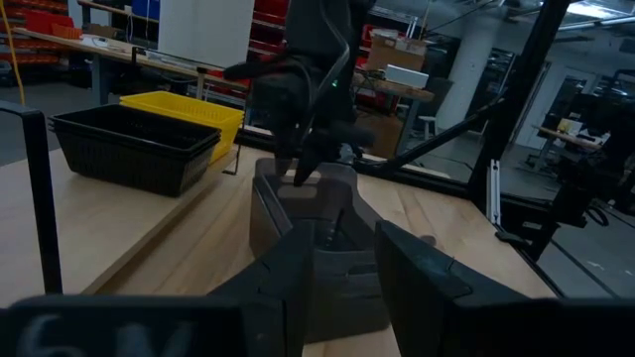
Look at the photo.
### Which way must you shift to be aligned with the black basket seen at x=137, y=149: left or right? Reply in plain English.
Left, judging by the image.

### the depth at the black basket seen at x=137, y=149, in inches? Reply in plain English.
It's 13.4 inches away.

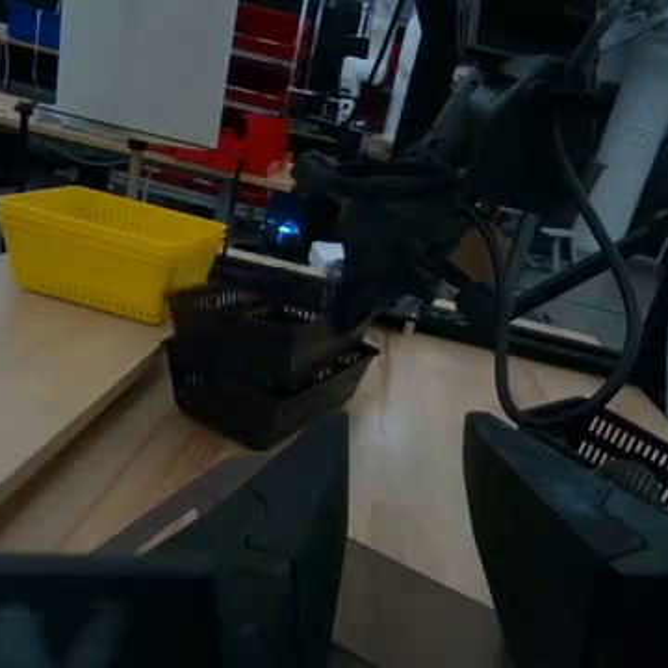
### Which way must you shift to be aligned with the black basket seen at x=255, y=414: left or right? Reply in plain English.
Left, judging by the image.

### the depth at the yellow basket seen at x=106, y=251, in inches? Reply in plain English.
It's 18.3 inches away.

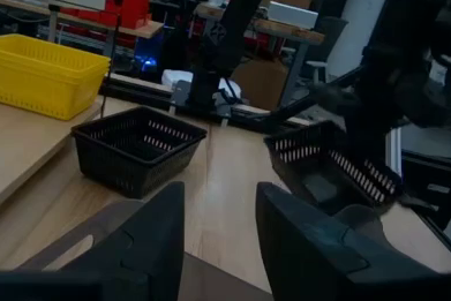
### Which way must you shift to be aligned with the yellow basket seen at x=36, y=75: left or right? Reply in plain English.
Left, judging by the image.

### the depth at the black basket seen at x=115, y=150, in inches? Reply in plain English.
It's 16.0 inches away.

